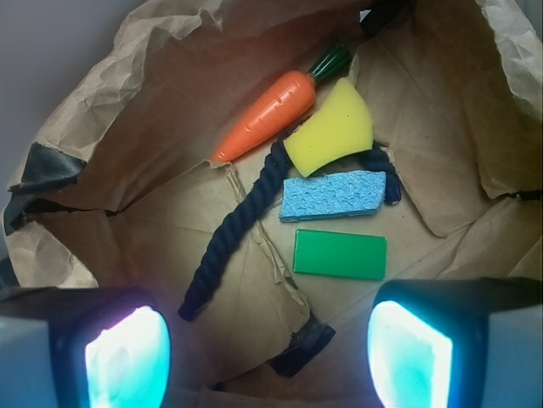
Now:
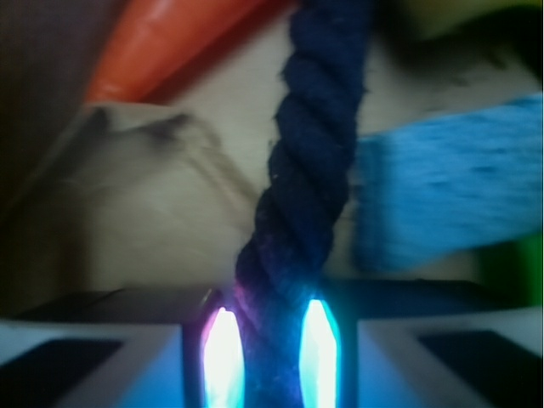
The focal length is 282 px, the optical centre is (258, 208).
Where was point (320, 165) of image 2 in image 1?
[265, 188]
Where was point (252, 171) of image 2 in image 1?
[246, 185]
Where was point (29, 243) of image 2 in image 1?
[168, 191]
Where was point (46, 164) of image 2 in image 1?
[181, 167]
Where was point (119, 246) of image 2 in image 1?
[198, 199]
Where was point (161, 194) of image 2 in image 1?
[216, 185]
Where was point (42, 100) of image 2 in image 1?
[186, 147]
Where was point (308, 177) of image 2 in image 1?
[260, 191]
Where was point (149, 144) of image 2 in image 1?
[216, 169]
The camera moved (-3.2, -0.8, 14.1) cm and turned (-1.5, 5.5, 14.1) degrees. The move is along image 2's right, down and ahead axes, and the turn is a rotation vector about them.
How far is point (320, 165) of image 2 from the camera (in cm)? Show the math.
In image 1: (265, 188)
Lens distortion: small
Corrected for the turn = (265, 188) rotated by (1.5, -5.5, -14.1) degrees = (232, 183)
Parallax in x = 232 - 320 = -88 px
Pixels from centre = 232 - 258 = -26 px
Depth = (focal length * move right - pixels from centre * move ahead) / parallax = (282 * (-3.2) - (-26) * 14.1) / (-88) = (-902.4 - (-366.6)) / (-88) = -535.8 / (-88) = 6.1 cm
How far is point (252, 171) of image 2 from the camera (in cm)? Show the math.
In image 1: (246, 185)
Lens distortion: small
Corrected for the turn = (246, 185) rotated by (1.5, -5.5, -14.1) degrees = (213, 184)
Parallax in x = 213 - 252 = -39 px
Pixels from centre = 213 - 258 = -45 px
Depth = (focal length * move right - pixels from centre * move ahead) / parallax = (282 * (-3.2) - (-45) * 14.1) / (-39) = (-902.4 - (-634.5)) / (-39) = -267.9 / (-39) = 6.9 cm
